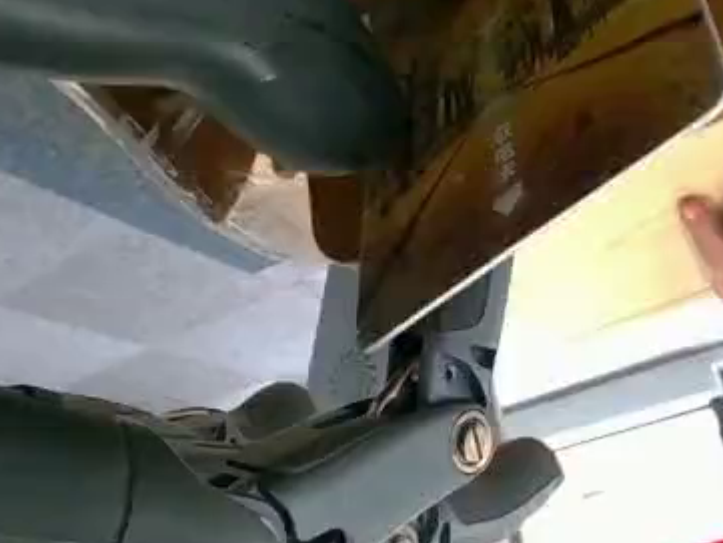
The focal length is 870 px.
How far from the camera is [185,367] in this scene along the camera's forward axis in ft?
9.02

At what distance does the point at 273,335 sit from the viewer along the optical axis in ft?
8.53

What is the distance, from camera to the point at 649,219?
47.8cm

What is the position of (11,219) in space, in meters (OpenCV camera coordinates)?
(-0.732, -0.110, 1.847)

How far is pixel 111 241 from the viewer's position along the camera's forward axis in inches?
78.11

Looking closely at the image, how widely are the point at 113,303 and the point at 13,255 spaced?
1.118 feet

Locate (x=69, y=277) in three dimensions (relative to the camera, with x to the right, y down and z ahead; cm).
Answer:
(-69.5, 1.3, 210.5)

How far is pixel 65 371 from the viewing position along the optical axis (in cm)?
264.5

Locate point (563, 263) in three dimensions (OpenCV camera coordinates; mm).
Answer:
(122, -5, 517)

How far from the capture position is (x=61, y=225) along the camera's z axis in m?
1.89

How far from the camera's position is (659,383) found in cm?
346.7

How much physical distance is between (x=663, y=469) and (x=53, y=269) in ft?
9.20

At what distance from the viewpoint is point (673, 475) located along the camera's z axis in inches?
146.98

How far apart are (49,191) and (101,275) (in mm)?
393

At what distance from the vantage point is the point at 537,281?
53.5 cm
